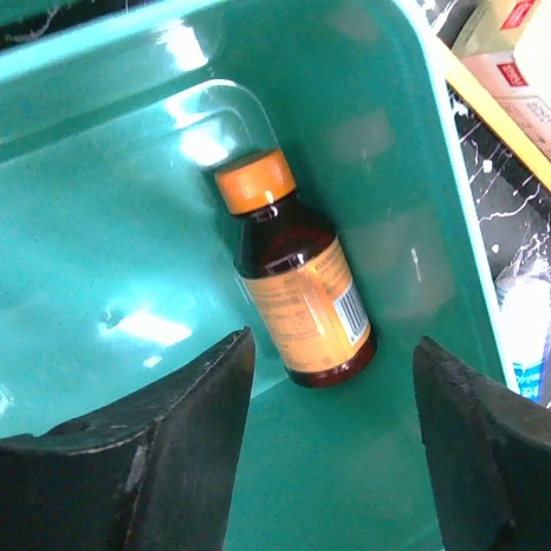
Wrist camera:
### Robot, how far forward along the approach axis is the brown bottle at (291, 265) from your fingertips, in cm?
4 centimeters

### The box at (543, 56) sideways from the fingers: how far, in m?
Right: 0.08 meters

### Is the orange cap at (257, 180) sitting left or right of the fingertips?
Left

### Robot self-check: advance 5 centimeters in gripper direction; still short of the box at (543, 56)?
Yep

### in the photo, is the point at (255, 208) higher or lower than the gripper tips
Higher

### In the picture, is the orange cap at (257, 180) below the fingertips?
Nope

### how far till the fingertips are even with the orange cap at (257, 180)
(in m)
0.06 meters

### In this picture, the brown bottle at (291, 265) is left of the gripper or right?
Left

